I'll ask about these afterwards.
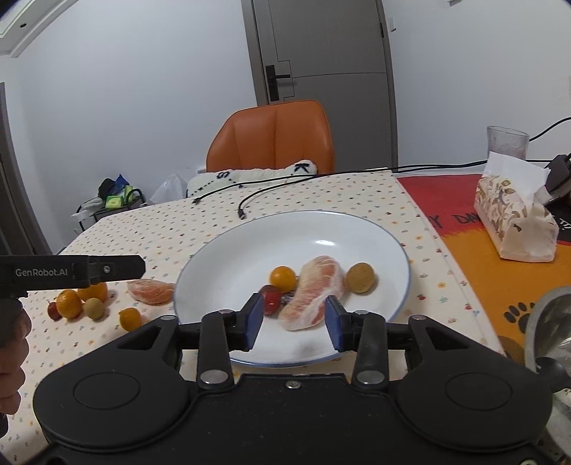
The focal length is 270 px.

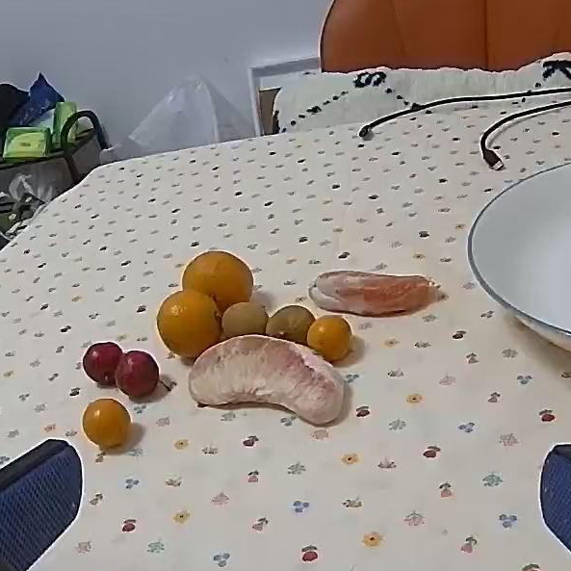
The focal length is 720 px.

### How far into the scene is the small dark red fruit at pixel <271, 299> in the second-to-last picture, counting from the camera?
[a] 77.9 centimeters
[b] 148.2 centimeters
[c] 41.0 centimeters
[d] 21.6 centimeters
[d]

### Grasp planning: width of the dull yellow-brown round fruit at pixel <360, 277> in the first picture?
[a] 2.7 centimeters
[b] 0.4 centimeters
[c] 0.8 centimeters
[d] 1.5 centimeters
[a]

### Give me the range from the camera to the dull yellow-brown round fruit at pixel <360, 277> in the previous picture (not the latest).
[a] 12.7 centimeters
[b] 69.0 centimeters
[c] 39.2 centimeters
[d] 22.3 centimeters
[d]

